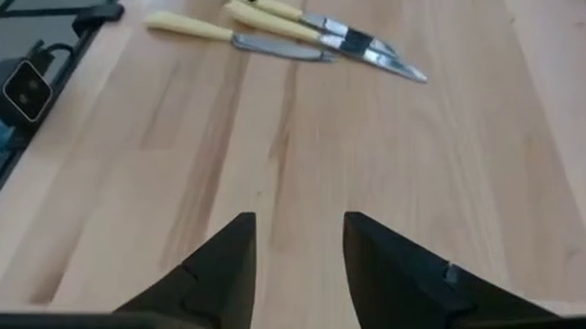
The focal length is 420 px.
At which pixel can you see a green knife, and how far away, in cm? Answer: Not visible
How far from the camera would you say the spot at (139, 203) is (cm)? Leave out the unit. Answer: 29.6
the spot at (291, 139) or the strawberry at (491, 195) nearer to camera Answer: Not visible
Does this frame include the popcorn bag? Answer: No
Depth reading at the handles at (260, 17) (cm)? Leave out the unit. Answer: 40.9
